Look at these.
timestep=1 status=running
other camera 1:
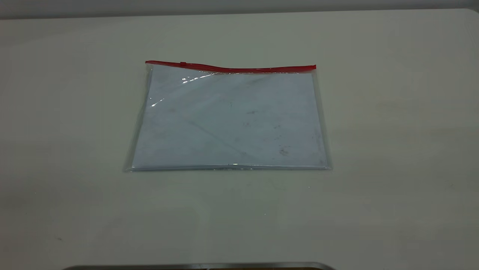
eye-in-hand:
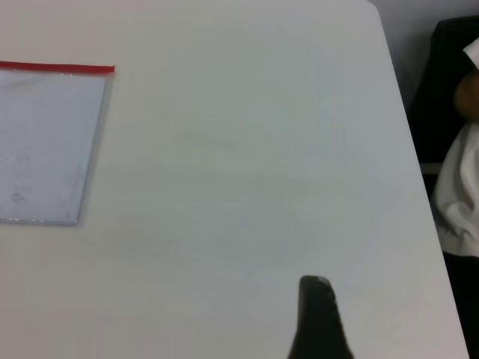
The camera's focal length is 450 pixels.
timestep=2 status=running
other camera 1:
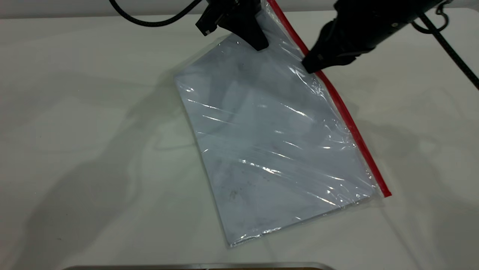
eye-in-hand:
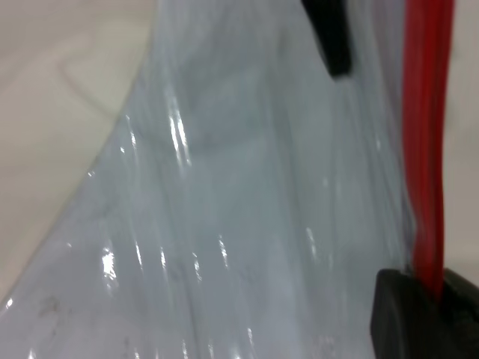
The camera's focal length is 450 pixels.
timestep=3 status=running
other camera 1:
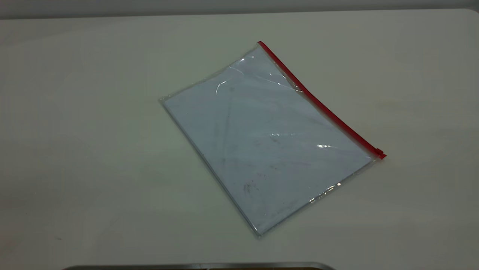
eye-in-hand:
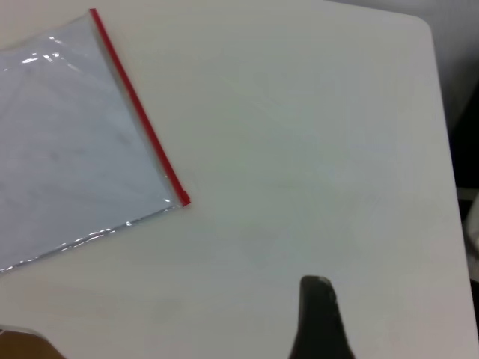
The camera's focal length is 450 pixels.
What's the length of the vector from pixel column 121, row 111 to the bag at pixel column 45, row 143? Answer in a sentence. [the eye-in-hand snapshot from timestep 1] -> Between pixel column 121, row 111 and the bag at pixel column 45, row 143, the distance is 9.9 cm.
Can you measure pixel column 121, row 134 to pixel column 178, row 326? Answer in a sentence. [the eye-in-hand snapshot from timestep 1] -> A string stretched from pixel column 121, row 134 to pixel column 178, row 326 would measure 24.7 cm.
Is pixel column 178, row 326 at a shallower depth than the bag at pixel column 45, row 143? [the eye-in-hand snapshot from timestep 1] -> Yes.
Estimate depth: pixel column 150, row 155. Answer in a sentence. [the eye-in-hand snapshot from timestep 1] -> Pixel column 150, row 155 has a depth from the camera of 55.4 cm.
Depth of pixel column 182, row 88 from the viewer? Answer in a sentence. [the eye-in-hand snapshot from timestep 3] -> From where the picture was taken, pixel column 182, row 88 is about 61.2 cm away.
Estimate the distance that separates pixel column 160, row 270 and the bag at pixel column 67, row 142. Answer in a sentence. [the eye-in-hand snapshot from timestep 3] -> Going straight from pixel column 160, row 270 to the bag at pixel column 67, row 142 covers 20.0 cm.
